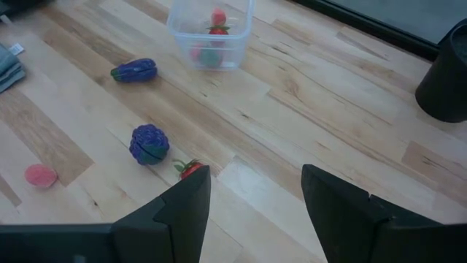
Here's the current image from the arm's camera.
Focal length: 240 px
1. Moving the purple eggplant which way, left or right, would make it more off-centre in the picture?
Left.
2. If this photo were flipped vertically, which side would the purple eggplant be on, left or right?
Left.
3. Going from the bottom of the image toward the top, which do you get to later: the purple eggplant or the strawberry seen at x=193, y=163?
The purple eggplant.
